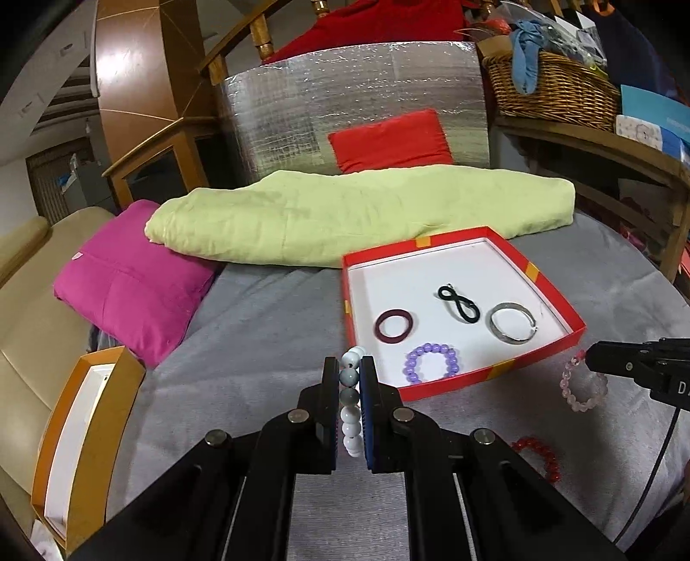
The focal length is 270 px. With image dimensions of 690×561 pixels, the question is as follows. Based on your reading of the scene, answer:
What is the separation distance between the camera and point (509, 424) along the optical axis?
0.182 metres

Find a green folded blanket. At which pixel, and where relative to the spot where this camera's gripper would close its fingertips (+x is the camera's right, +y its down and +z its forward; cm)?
(358, 216), offset (2.4, -16.9, 30.2)

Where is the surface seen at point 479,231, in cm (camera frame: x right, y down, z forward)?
(23.4, -11.1, 40.8)

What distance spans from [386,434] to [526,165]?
1278mm

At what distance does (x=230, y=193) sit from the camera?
486mm

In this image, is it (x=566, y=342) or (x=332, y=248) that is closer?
(x=566, y=342)

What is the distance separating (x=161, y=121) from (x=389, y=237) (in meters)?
0.855

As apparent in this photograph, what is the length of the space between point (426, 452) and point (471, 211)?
0.475 metres

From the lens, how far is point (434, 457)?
0.059 m

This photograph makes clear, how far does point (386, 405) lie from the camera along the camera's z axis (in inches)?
3.34

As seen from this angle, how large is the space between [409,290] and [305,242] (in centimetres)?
18.1

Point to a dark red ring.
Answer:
(393, 327)

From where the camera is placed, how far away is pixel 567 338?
20.5cm

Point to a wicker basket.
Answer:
(552, 91)

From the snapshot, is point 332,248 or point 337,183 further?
point 337,183

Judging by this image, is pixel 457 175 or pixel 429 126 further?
pixel 429 126

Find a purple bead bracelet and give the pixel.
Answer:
(431, 364)

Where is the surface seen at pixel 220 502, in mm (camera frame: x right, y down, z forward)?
(-32, 53, 47)

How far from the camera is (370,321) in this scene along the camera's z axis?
1.076 feet

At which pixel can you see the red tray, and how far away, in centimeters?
(496, 371), 21.5 centimeters

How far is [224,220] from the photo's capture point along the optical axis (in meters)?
0.403

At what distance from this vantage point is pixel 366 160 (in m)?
0.825

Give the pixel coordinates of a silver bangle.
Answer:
(513,323)
